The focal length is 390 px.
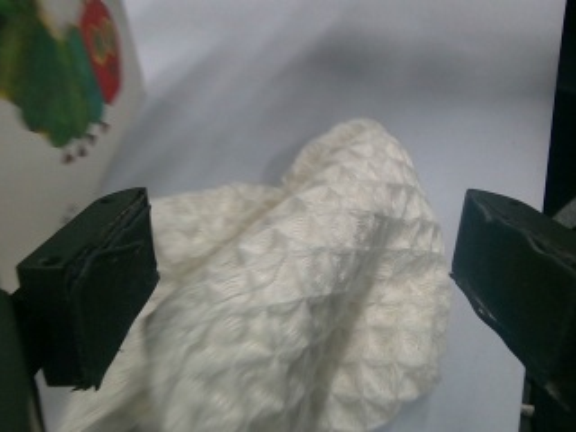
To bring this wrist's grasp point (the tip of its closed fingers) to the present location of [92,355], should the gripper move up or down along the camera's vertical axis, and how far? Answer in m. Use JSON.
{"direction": "down", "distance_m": 0.024}

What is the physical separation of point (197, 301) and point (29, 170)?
0.076m

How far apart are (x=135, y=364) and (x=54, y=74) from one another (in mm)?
98

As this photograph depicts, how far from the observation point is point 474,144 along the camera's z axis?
0.730 ft

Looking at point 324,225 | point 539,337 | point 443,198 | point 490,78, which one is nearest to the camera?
point 539,337

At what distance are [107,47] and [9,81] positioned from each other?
57mm

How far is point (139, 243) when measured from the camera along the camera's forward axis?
3.49 inches

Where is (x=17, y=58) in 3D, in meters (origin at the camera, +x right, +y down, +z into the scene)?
(-0.077, -0.045, 0.109)

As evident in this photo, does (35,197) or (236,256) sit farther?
(35,197)

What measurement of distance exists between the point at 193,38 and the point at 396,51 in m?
0.131

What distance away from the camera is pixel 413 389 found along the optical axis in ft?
0.450

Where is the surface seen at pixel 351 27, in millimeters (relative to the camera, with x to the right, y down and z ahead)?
(43, -128, 265)

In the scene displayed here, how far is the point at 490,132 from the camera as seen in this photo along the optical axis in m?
0.229

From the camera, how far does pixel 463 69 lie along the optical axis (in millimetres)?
258

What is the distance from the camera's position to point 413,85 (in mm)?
242

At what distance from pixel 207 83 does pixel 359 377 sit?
16.9cm

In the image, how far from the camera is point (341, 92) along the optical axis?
230mm

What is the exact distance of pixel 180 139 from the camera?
0.639 feet

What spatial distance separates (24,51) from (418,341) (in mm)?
158

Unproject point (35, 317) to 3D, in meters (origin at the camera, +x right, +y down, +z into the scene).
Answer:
(-0.043, 0.017, 0.066)

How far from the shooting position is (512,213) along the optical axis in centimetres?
8.6

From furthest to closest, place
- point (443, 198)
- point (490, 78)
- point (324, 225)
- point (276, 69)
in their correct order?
point (490, 78), point (276, 69), point (443, 198), point (324, 225)

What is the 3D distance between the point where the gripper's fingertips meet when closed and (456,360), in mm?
94

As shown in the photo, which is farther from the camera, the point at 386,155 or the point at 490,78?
the point at 490,78

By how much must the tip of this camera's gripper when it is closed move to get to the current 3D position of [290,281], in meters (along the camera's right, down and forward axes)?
(-0.007, 0.014, -0.015)

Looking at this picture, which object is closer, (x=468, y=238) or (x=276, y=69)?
(x=468, y=238)

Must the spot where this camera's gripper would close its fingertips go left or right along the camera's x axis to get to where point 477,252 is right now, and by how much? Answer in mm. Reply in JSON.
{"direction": "right", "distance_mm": 37}
